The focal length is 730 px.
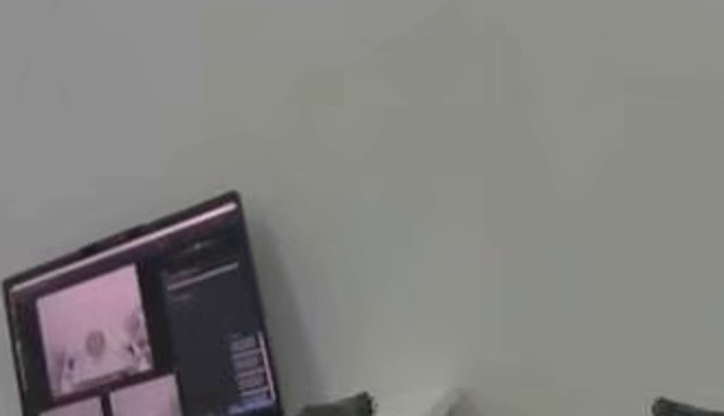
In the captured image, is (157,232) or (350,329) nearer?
(350,329)

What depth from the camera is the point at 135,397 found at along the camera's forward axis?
0.88 metres

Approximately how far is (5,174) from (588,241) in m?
0.76

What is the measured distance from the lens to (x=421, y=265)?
0.75m

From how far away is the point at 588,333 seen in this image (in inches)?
26.38

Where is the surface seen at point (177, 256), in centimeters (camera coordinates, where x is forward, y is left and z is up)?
(86.2, 20.3, -5.5)

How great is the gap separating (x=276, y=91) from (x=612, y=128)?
37.4cm

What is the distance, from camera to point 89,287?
92.7cm

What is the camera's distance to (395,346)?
770 millimetres

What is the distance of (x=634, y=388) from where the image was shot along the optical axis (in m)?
0.65

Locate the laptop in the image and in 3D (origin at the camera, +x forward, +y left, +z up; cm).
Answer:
[133,353], at (88.7, 25.9, -16.8)

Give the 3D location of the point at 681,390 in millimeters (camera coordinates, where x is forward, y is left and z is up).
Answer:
(630, -296, -170)

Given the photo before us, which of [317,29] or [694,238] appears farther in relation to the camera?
[317,29]

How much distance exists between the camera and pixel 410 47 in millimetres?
751

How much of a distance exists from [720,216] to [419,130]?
309 mm

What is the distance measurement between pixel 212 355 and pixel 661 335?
1.578 ft

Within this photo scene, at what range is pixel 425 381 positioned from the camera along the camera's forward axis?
0.75 metres

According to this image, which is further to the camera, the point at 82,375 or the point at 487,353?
the point at 82,375
